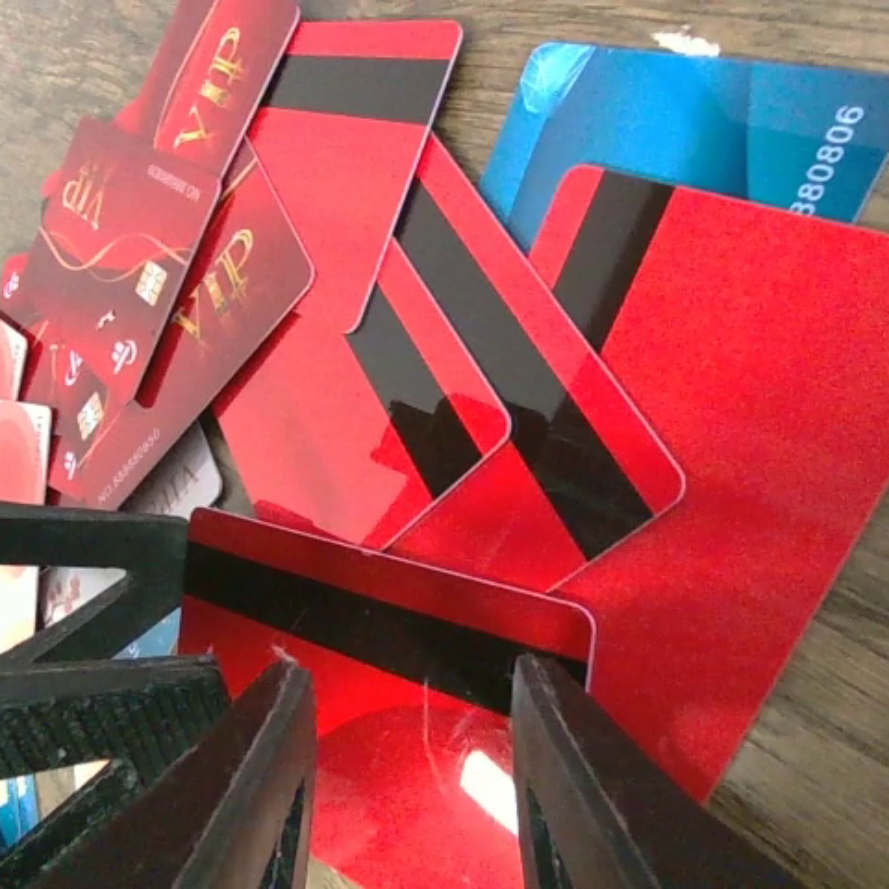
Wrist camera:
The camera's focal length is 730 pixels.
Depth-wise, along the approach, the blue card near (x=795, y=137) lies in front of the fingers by 2.2 centimeters.
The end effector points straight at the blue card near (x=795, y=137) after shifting 4.5 centimeters right and 6.8 centimeters up.
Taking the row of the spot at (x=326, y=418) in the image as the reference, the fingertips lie below it.
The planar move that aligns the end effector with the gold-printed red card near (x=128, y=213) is 7.0 centimeters left and 4.8 centimeters up.
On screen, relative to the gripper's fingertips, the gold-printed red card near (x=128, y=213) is higher.
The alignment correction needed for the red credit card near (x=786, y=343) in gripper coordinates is 4.3 centimeters right and 4.7 centimeters up.
